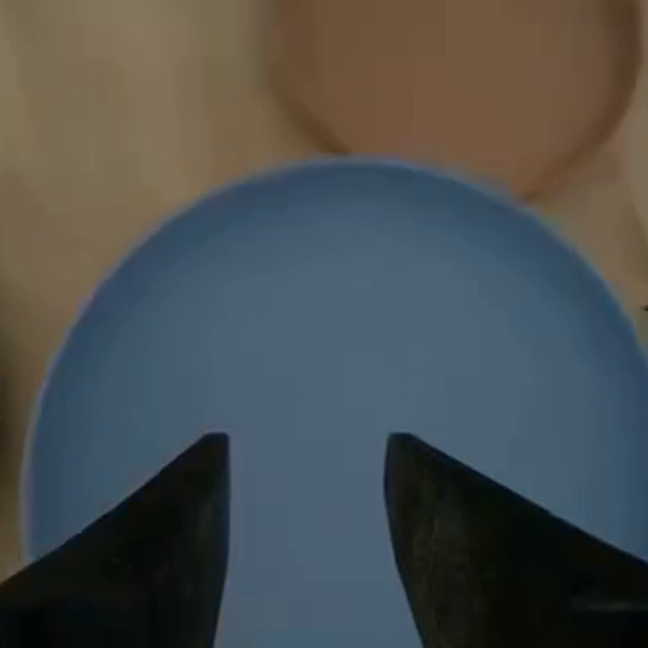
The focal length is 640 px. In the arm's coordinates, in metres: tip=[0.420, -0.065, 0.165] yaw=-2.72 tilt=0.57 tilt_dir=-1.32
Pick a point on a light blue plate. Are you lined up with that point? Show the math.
Light blue plate: at (355, 304)
Going straight down, the gripper lands at: (252, 481)
Gap right in the image: about 0.037 m
Gap up in the image: about 0.063 m
Image right, in the arm's axes = (cos(yaw), sin(yaw)) = (cos(-2.72), sin(-2.72)) = (-0.912, -0.409)
Image up, in the arm's axes = (-sin(yaw), cos(yaw)) = (0.409, -0.912)
Move = gap right * image right + gap up * image up = 0.037 * (-0.912, -0.409) + 0.063 * (0.409, -0.912) = (-0.008, -0.073) m
New position = tip + move = (0.420, -0.065) + (-0.008, -0.073) = (0.412, -0.138) m
Length of the move = sqrt((-0.008)^2 + (-0.073)^2) = 0.073 m
Lined up (within 0.02 m)? 0.073 >= 0.02, so no
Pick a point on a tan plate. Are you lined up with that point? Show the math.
Tan plate: at (468, 82)
Going straight down, the gripper lands at: (252, 481)
Gap right in the image: about 0.108 m
Gap up in the image: about 0.192 m
Image right, in the arm's axes = (cos(yaw), sin(yaw)) = (cos(-2.72), sin(-2.72)) = (-0.912, -0.409)
Image up, in the arm's axes = (-sin(yaw), cos(yaw)) = (0.409, -0.912)
Move = gap right * image right + gap up * image up = 0.108 * (-0.912, -0.409) + 0.192 * (0.409, -0.912) = (-0.020, -0.219) m
New position = tip + move = (0.420, -0.065) + (-0.020, -0.219) = (0.400, -0.284) m
Length of the move = sqrt((-0.020)^2 + (-0.219)^2) = 0.220 m
Lined up (within 0.02 m)? 0.220 >= 0.02, so no
